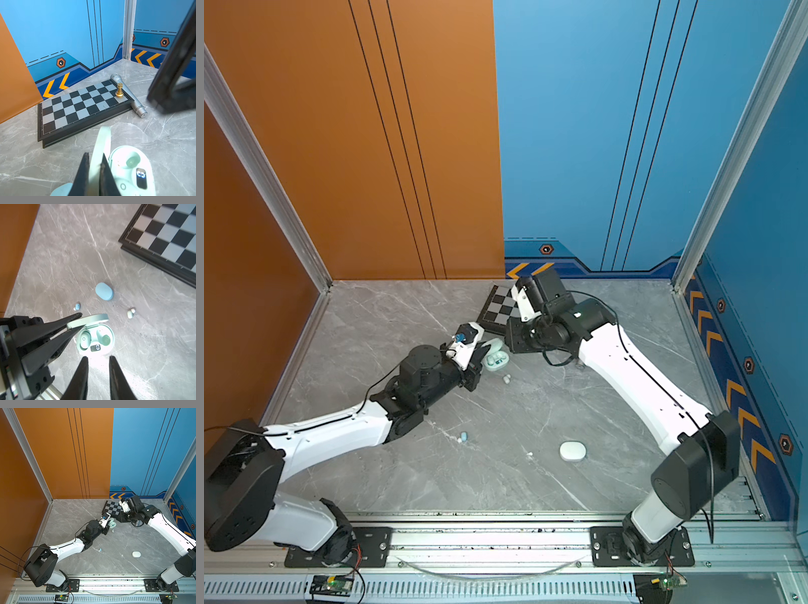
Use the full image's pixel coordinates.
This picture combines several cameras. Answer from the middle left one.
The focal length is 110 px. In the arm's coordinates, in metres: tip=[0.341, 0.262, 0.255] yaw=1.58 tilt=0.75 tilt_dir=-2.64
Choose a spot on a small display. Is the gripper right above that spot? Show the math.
Small display: pixel (95, 347)
Spot straight below the gripper: (115, 345)
Error right in the image: about -0.029 m
Error up in the image: about -0.004 m
Image right, in the arm's axes = (cos(yaw), sin(yaw)) = (cos(1.58), sin(1.58)) = (-0.009, 1.000)
Image up, in the arm's axes = (-sin(yaw), cos(yaw)) = (-1.000, -0.009)
Move = error right * image right + error up * image up = -0.029 * (-0.009, 1.000) + (-0.004) * (-1.000, -0.009) = (0.004, -0.029) m
Target = tip + move = (0.341, 0.262) + (0.004, -0.029) = (0.345, 0.233) m
Distance to move = sqrt(0.004^2 + (-0.029)^2) = 0.029 m
Lined up (within 0.02 m)? 0.029 >= 0.02, so no
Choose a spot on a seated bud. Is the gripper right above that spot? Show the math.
Seated bud: pixel (85, 339)
Spot straight below the gripper: (115, 345)
Error right in the image: about -0.042 m
Error up in the image: about 0.006 m
Image right, in the arm's axes = (cos(yaw), sin(yaw)) = (cos(1.58), sin(1.58)) = (-0.009, 1.000)
Image up, in the arm's axes = (-sin(yaw), cos(yaw)) = (-1.000, -0.009)
Move = error right * image right + error up * image up = -0.042 * (-0.009, 1.000) + 0.006 * (-1.000, -0.009) = (-0.006, -0.042) m
Target = tip + move = (0.341, 0.262) + (-0.006, -0.042) = (0.335, 0.220) m
Distance to move = sqrt((-0.006)^2 + (-0.042)^2) = 0.042 m
Lined up (within 0.02 m)? 0.042 >= 0.02, so no
